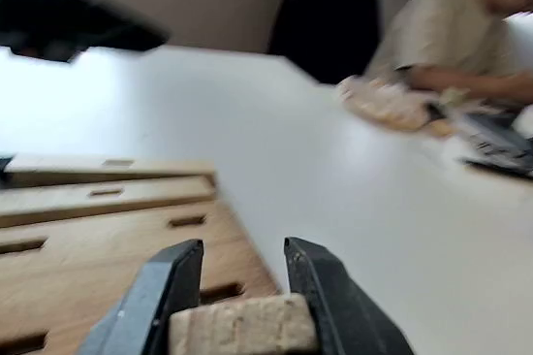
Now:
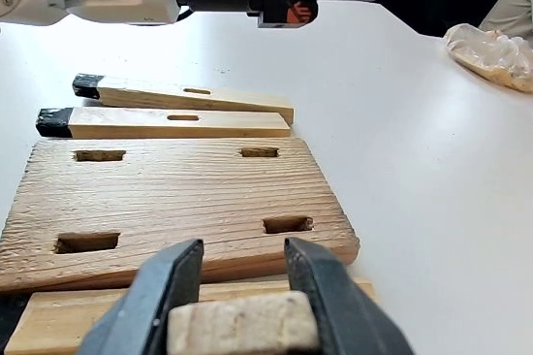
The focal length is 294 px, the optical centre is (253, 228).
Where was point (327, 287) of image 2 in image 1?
on the gripper
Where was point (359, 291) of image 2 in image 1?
on the gripper
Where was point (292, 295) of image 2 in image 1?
on the gripper
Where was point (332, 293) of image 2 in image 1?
on the gripper
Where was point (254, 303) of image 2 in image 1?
on the gripper
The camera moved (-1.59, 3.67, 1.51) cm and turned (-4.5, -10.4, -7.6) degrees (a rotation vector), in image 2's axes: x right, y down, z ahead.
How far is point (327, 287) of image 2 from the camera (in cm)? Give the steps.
Match in image 1: it moves with the camera, so can't triangulate
Depth by eye ≈ 6.8 cm
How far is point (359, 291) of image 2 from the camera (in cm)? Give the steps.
Match in image 1: it moves with the camera, so can't triangulate
Depth by eye ≈ 6.7 cm
